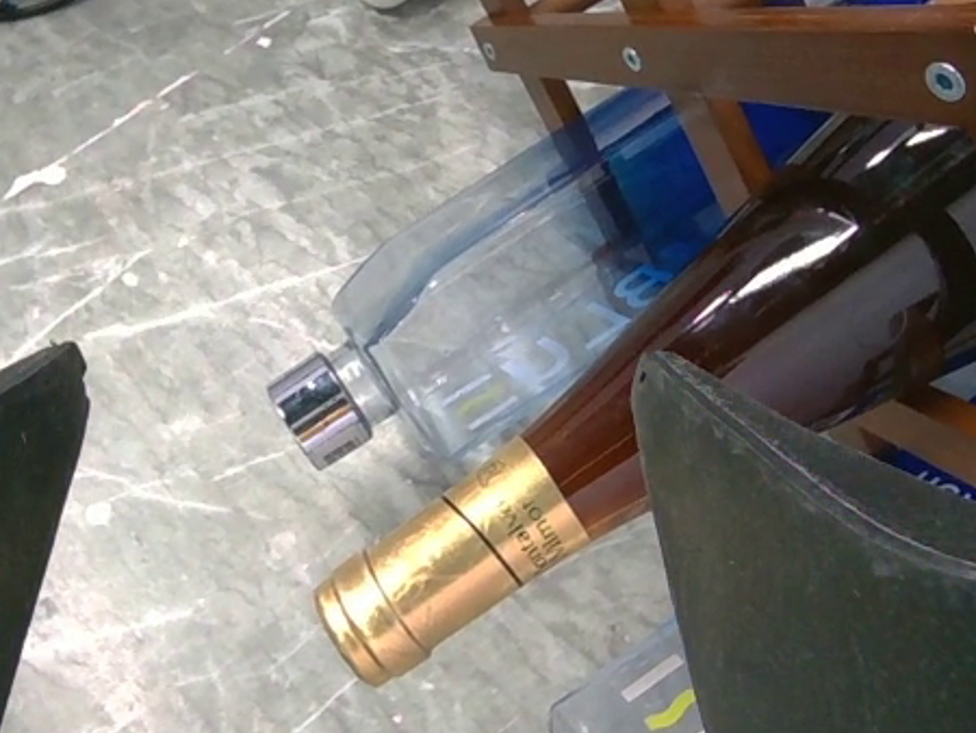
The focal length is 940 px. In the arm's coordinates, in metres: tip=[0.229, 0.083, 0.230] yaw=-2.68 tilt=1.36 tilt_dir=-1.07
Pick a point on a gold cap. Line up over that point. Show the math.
Gold cap: pixel (415, 586)
Where the gripper would land: (426, 500)
Gap right in the image ≈ -0.002 m
Gap up in the image ≈ -0.020 m
Image right, in the arm's axes = (cos(yaw), sin(yaw)) = (cos(-2.68), sin(-2.68)) = (-0.895, -0.445)
Image up, in the arm's axes = (-sin(yaw), cos(yaw)) = (0.445, -0.895)
Move = gap right · image right + gap up · image up = -0.002 · (-0.895, -0.445) + (-0.020) · (0.445, -0.895) = (-0.007, 0.019) m
Goal = tip + move = (0.229, 0.083) + (-0.007, 0.019) = (0.222, 0.102) m
Length of the move = √((-0.007)² + 0.019²) = 0.02025 m
Lined up to begin with (within 0.02 m)? 0.02025 ≥ 0.02, so no
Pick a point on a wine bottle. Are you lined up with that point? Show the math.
Wine bottle: pixel (855, 287)
Where the gripper would land: (426, 500)
Gap right in the image ≈ 0.102 m
Gap up in the image ≈ 0.041 m
Image right, in the arm's axes = (cos(yaw), sin(yaw)) = (cos(-2.68), sin(-2.68)) = (-0.895, -0.445)
Image up, in the arm's axes = (-sin(yaw), cos(yaw)) = (0.445, -0.895)
Move = gap right · image right + gap up · image up = 0.102 · (-0.895, -0.445) + 0.041 · (0.445, -0.895) = (-0.073, -0.082) m
Goal = tip + move = (0.229, 0.083) + (-0.073, -0.082) = (0.156, 0.001) m
Length of the move = √((-0.073)² + (-0.082)²) = 0.110 m
Lined up (within 0.02 m)? 0.110 ≥ 0.02, so no
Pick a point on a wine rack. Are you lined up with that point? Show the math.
Wine rack: pixel (964, 63)
Where the gripper would land: (426, 500)
Gap right in the image ≈ 0.102 m
Gap up in the image ≈ 0.046 m
Image right, in the arm's axes = (cos(yaw), sin(yaw)) = (cos(-2.68), sin(-2.68)) = (-0.895, -0.445)
Image up, in the arm's axes = (-sin(yaw), cos(yaw)) = (0.445, -0.895)
Move = gap right · image right + gap up · image up = 0.102 · (-0.895, -0.445) + 0.046 · (0.445, -0.895) = (-0.071, -0.087) m
Goal = tip + move = (0.229, 0.083) + (-0.071, -0.087) = (0.158, -0.004) m
Length of the move = √((-0.071)² + (-0.087)²) = 0.112 m
Lined up (within 0.02 m)? 0.112 ≥ 0.02, so no
